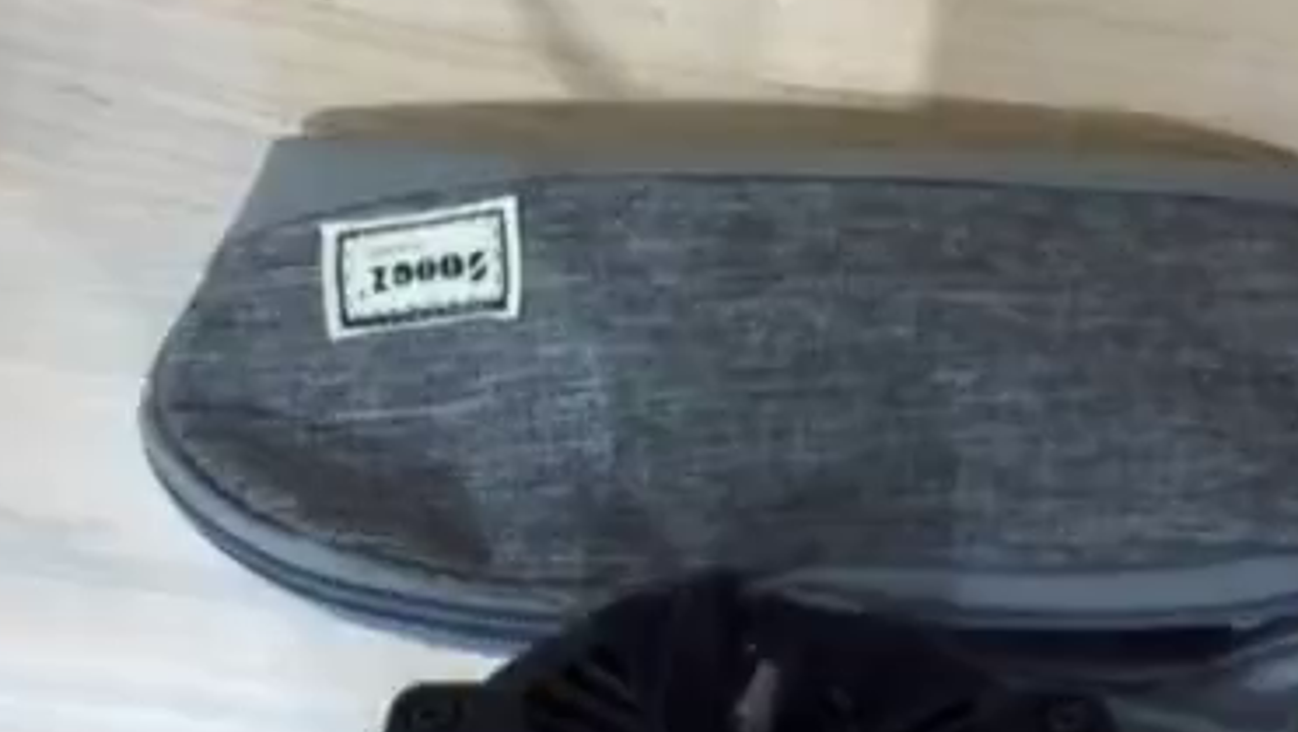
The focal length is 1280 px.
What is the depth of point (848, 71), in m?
0.234
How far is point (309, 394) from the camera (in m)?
0.221
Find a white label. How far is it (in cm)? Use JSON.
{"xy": [414, 274], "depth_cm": 22.2}
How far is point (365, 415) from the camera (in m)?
0.217
